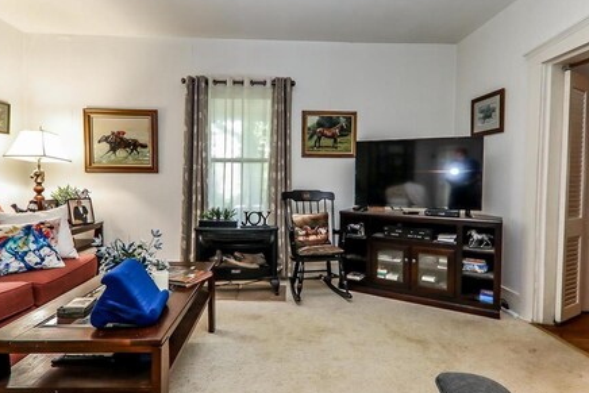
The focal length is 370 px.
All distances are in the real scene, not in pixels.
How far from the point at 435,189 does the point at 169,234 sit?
2878mm

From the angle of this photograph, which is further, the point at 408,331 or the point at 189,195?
the point at 189,195

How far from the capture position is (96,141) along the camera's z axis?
157 inches

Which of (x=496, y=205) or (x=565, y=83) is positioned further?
(x=496, y=205)

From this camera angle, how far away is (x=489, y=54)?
11.8 feet

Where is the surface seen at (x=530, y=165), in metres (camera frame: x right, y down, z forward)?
(1.93, -0.26, 3.03)

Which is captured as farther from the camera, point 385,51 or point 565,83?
point 385,51

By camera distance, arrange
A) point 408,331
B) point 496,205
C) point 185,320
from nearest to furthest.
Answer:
point 185,320, point 408,331, point 496,205

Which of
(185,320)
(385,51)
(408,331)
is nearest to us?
(185,320)

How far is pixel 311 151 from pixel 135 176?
6.60 feet

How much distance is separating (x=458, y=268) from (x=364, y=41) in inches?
104

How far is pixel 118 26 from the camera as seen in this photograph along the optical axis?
146 inches

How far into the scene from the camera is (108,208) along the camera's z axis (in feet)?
13.3

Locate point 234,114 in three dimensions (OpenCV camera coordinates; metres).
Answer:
(-0.68, -0.93, 4.10)

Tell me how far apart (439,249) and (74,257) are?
10.2 ft

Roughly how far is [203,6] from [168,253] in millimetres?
2590

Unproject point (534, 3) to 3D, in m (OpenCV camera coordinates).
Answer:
(1.92, -1.55, 2.95)

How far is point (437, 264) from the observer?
344 centimetres

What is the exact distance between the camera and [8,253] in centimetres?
249

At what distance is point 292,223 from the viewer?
3.78 meters

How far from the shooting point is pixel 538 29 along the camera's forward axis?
115 inches

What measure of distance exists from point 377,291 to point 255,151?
199 centimetres

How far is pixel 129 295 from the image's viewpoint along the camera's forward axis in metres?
1.49
